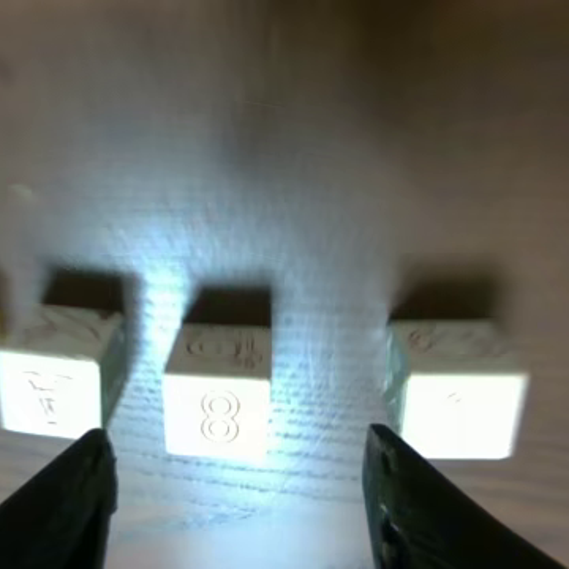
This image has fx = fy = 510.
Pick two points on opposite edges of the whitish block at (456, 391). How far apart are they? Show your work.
Actual size ≈ 4.2 cm
Edges: (456, 321), (456, 459)
Size in pixels = 459 - 321 = 138 px
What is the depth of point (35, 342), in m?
0.157
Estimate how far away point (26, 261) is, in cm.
17.0
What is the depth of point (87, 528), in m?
0.084
